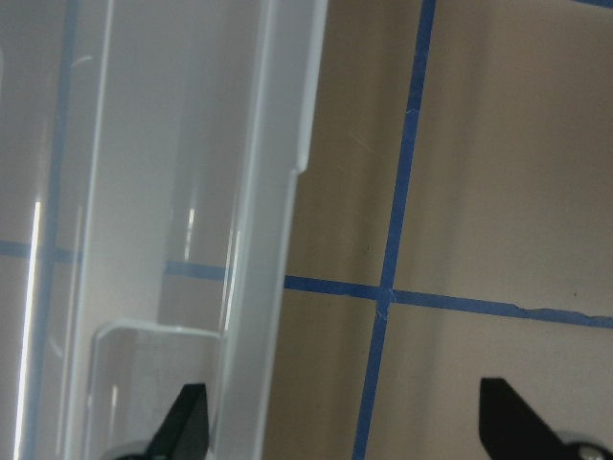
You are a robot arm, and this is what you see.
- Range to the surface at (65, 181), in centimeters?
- 30.9 cm
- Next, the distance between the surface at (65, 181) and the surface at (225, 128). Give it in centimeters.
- 11.7 cm
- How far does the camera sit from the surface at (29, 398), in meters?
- 0.321 m
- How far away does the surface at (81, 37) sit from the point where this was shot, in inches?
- 11.9 in
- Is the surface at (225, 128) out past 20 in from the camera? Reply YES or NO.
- NO
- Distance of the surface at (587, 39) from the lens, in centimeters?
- 32.8 cm
